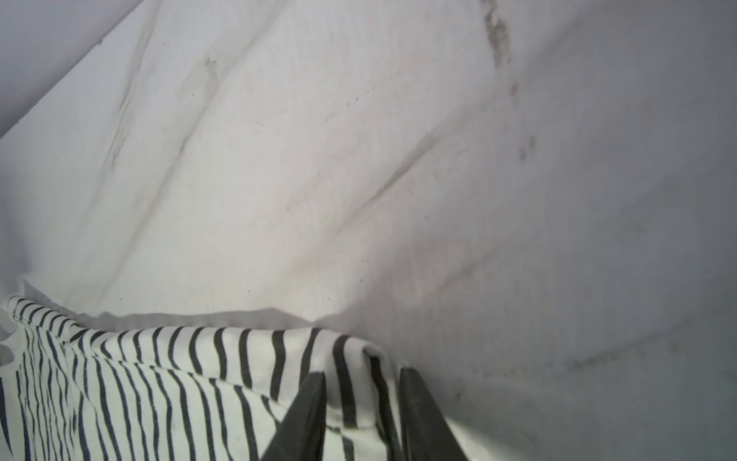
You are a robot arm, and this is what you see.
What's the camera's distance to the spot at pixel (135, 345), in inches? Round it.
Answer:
approx. 6 inches
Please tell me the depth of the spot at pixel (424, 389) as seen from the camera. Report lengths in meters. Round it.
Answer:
approx. 0.08 meters
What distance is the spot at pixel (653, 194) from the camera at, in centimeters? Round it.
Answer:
approx. 7 centimeters
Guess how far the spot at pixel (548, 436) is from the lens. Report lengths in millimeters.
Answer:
approx. 80 millimeters
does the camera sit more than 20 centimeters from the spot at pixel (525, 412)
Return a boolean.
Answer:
false
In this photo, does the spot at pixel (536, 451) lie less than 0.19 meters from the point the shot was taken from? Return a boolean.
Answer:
true
